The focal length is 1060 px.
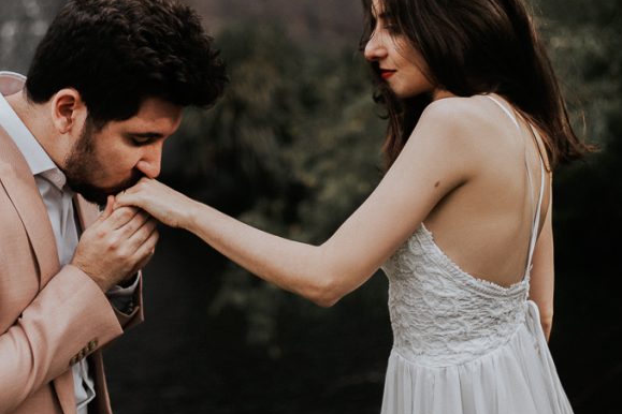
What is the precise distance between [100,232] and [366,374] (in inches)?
233

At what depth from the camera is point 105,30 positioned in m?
2.19

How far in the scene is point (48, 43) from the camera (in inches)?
88.5

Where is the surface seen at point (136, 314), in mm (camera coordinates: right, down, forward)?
(-415, 257, 2528)

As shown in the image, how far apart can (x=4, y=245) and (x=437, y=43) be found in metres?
1.06

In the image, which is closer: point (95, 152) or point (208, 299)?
point (95, 152)

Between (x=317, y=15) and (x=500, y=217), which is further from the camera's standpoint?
(x=317, y=15)

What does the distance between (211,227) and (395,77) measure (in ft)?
1.90

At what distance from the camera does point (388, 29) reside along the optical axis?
2483 millimetres

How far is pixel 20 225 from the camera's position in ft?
7.06

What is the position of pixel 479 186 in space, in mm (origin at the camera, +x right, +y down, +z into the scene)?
(374, -47, 2394)

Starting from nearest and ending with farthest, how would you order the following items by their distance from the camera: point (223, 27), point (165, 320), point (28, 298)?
point (28, 298)
point (165, 320)
point (223, 27)

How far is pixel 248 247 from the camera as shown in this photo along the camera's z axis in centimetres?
236

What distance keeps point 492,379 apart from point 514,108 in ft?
2.09

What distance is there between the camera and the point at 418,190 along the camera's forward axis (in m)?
2.34

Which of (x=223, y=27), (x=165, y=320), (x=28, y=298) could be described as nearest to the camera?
(x=28, y=298)

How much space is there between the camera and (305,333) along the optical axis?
878cm

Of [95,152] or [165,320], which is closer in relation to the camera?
[95,152]

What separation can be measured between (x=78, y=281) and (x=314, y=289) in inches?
20.1

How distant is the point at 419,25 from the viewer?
2.43 m

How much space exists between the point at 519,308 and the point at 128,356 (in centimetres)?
604

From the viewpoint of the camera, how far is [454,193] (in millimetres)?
2420

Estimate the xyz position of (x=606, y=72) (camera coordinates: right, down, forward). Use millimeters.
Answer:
(1758, -806, 6440)
